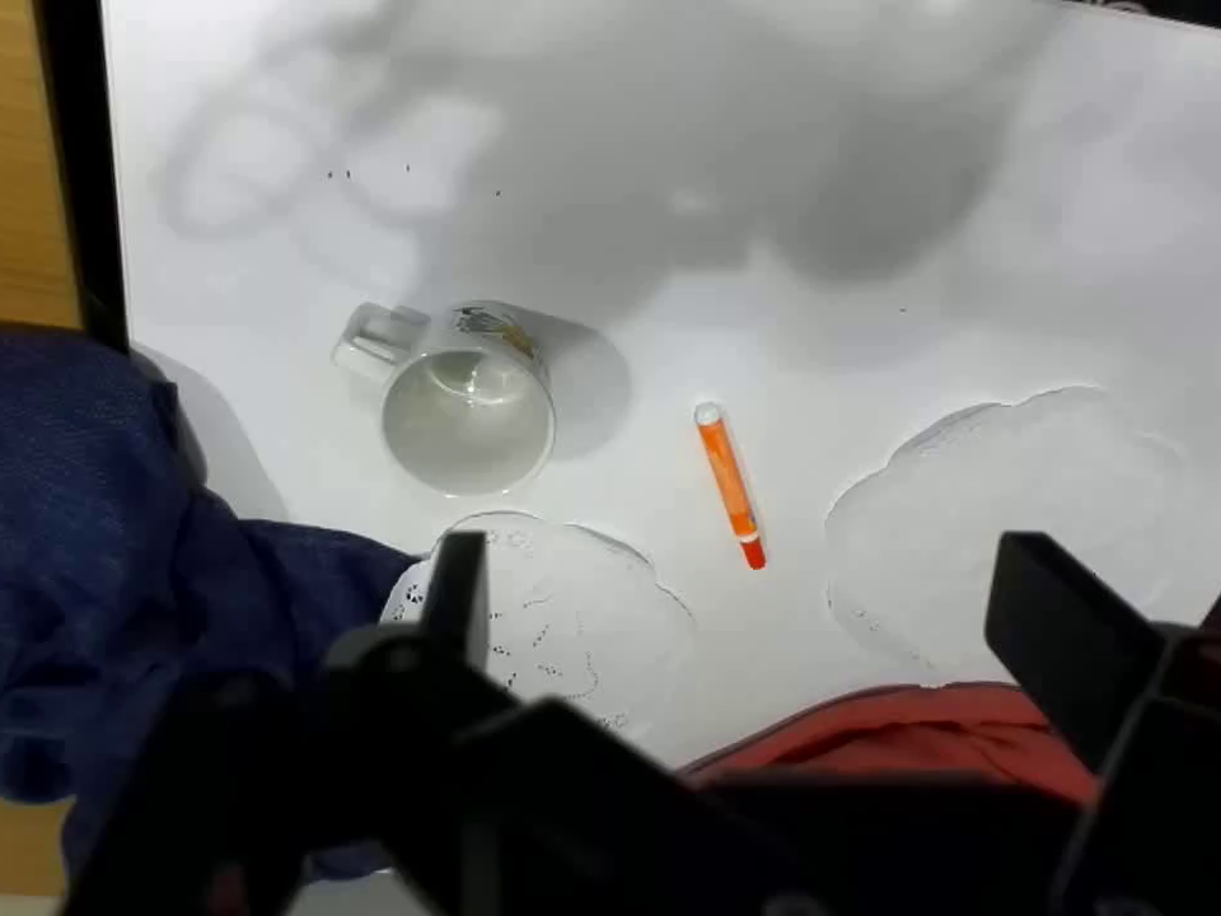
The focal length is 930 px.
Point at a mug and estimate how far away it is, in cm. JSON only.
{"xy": [459, 398], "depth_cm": 58.1}
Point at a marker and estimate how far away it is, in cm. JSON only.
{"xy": [709, 415], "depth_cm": 58.7}
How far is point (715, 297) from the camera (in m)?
0.551
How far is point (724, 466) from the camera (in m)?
0.599
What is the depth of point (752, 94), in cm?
49.3
